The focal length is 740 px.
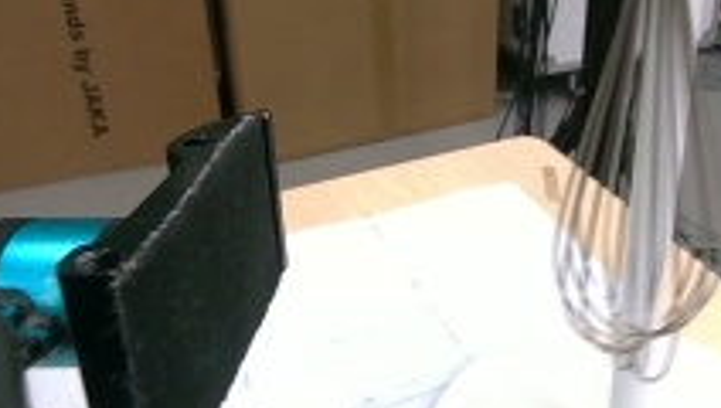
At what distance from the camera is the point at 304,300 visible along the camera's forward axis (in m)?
0.536

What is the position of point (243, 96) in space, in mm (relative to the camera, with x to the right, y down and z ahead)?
(-303, -288, 2013)

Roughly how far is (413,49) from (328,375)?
5.706ft

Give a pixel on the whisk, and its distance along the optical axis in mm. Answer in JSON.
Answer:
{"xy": [630, 243], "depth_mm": 302}

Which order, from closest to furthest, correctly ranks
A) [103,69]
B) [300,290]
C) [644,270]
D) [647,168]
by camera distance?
[647,168]
[644,270]
[300,290]
[103,69]

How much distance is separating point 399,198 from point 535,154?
156 mm

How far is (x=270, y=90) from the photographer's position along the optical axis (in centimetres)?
202.4

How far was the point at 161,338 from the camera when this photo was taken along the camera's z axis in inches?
3.05

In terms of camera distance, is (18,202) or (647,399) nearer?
(647,399)

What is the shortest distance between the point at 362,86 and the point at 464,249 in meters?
1.588

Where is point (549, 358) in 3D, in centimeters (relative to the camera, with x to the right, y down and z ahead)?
(11.5, 9.4, 44.9)

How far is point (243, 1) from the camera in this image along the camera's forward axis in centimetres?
188.0

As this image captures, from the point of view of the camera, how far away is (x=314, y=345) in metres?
0.497

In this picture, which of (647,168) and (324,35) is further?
(324,35)

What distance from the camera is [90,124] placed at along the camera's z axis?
6.666 ft

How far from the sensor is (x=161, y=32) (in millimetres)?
1954

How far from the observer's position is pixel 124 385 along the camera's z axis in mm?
74

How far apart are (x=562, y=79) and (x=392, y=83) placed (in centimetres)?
62.0
